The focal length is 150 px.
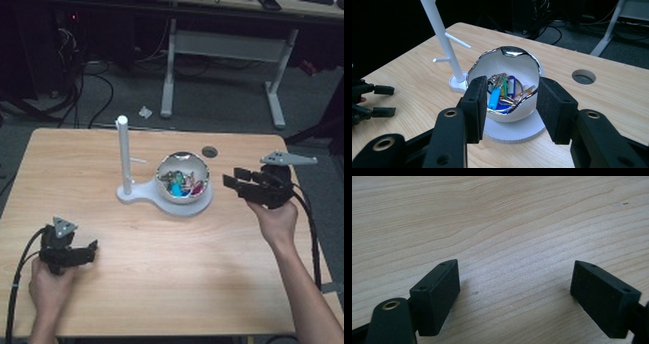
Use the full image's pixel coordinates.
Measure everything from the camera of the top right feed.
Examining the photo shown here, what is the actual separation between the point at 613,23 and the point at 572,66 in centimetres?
125.6

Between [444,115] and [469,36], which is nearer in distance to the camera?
[444,115]

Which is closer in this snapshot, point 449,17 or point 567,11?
point 449,17

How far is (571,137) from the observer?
0.077m

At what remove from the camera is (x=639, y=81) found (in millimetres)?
313

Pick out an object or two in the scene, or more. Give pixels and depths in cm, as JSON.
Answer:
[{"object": "bowl", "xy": [506, 91], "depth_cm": 28.9}, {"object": "thin white post", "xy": [439, 38], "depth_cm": 29.2}]

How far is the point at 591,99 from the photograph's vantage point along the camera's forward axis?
29.9cm

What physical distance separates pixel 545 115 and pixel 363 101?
1.495ft

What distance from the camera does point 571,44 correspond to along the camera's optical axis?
4.787 feet

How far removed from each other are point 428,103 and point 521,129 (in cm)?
22.9

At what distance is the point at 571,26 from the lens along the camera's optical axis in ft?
5.488

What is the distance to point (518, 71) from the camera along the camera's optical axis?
31.1cm

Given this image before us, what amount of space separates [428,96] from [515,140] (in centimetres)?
24.4

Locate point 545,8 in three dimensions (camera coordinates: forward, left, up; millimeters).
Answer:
(1656, -497, 829)

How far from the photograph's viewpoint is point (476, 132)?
79 millimetres

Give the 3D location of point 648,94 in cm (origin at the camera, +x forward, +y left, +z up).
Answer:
(28.9, -28.3, -2.1)

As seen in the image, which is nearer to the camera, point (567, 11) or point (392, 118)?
point (392, 118)

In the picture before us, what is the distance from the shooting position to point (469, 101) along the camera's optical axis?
0.248 ft
